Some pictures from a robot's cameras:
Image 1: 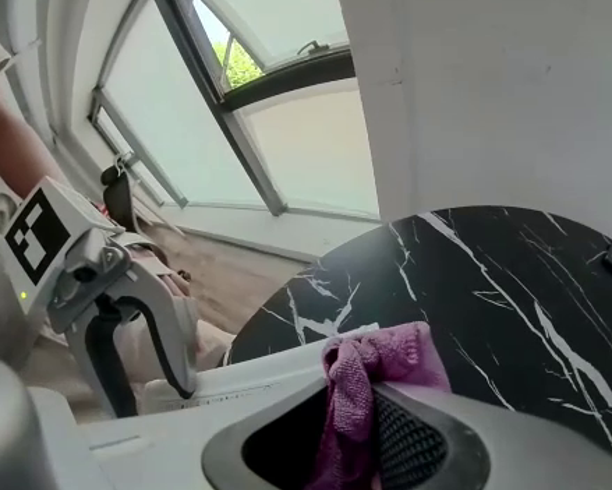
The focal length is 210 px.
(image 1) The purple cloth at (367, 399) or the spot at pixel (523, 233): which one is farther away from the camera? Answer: the spot at pixel (523, 233)
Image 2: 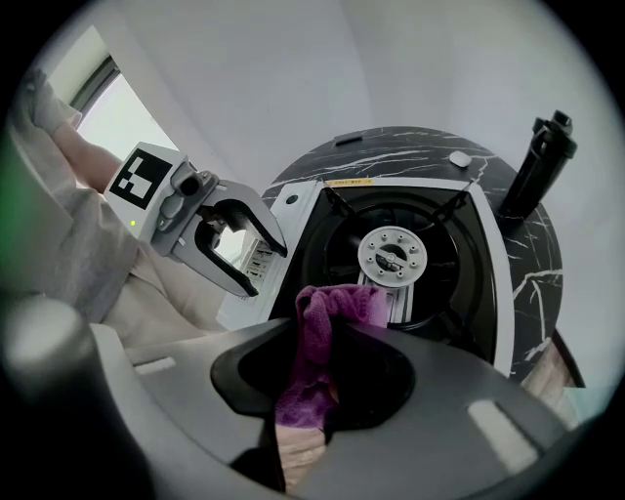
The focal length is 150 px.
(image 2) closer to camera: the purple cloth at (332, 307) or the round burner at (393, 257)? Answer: the purple cloth
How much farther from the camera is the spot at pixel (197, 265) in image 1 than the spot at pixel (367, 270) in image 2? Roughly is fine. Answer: 1715 millimeters
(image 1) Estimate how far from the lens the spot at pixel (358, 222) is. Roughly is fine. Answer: 1275 millimeters
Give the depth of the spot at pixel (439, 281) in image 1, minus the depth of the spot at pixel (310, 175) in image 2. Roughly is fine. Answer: -201 millimeters
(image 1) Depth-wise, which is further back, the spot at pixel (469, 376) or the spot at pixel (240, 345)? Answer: the spot at pixel (240, 345)
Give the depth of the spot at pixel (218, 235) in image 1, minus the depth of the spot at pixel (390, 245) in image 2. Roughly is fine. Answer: 1719 millimeters
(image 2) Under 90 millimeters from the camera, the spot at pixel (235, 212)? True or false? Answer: false
